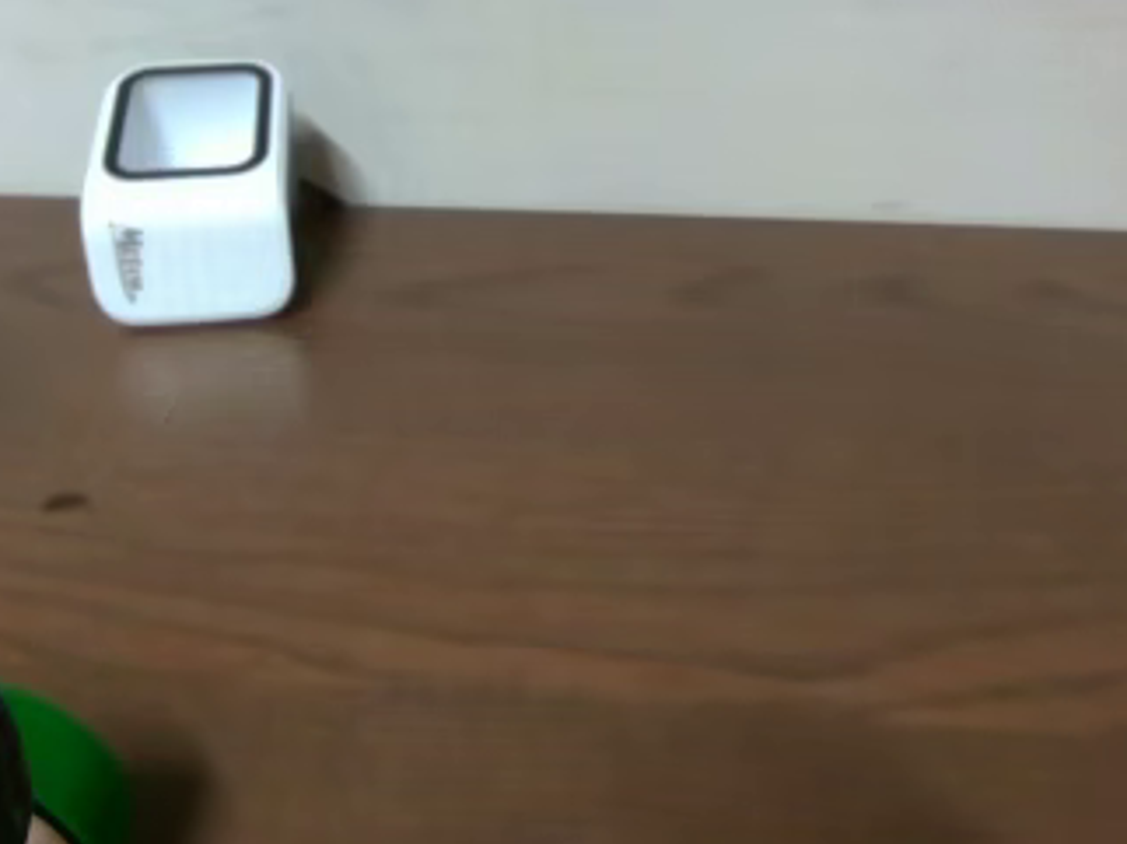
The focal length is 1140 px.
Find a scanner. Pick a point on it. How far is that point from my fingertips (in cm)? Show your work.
Where the fingertips would meet: pixel (578, 794), depth ≈ 9.5 cm
Scanner: pixel (201, 194), depth ≈ 48.4 cm
Ahead = object depth − fingertip depth = 48.4 − 9.5 = 38.9 cm
Right of the fingertips ≈ -16.2 cm
Down from the fingertips ≈ -11.3 cm
Straight-line distance = √(ahead² + right² + down²) = √(38.9² + (-16.2)² + (-11.3)²) = 43.6 cm
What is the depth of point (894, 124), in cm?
57.5
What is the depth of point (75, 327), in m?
0.513
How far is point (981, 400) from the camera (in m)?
0.455
